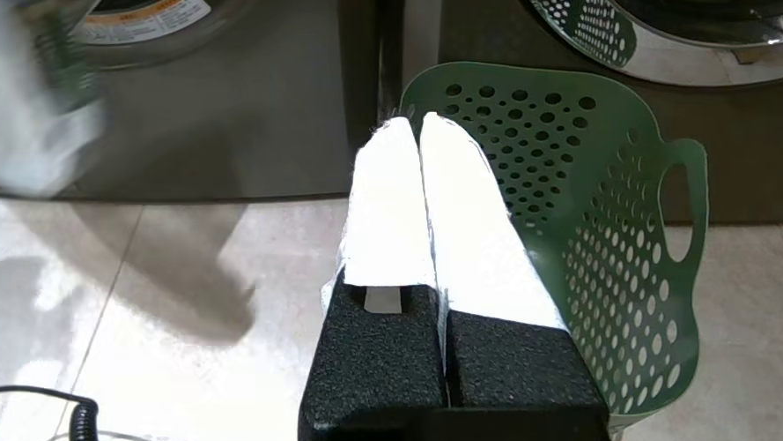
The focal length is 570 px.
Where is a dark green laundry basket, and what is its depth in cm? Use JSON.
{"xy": [562, 127], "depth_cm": 70.8}
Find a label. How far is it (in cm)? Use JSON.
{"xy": [151, 21], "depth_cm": 68.7}
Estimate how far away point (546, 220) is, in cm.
82.3
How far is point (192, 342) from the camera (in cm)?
77.6
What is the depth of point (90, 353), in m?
0.769
